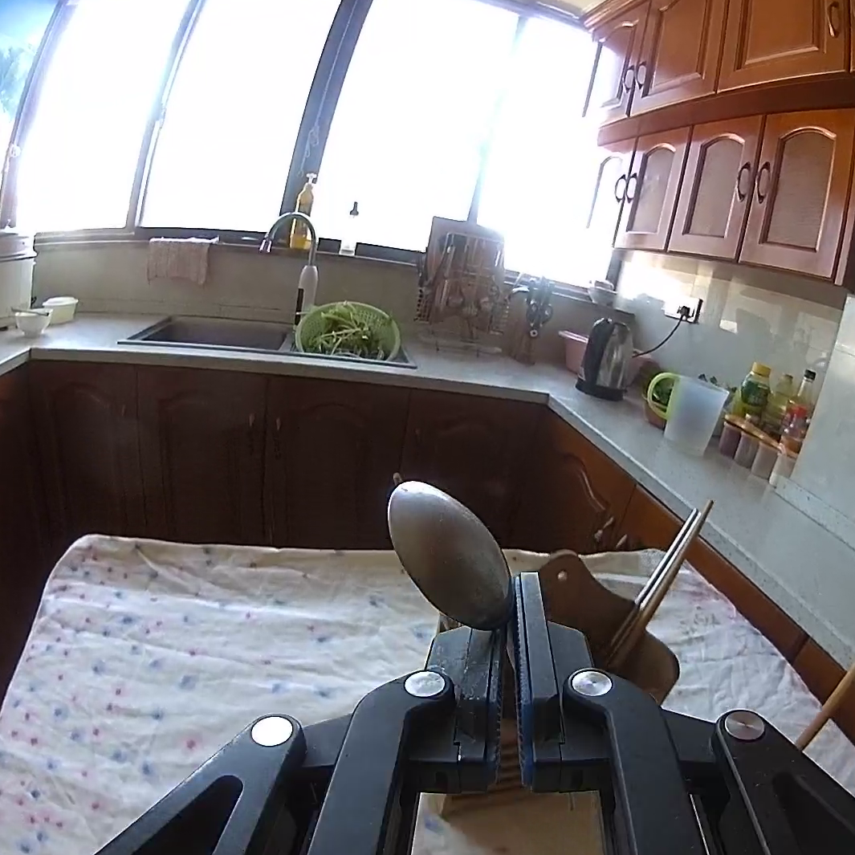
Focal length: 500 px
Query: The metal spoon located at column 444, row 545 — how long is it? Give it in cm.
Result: ~3.8 centimetres
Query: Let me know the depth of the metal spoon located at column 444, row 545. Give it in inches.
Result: ~3.9 inches
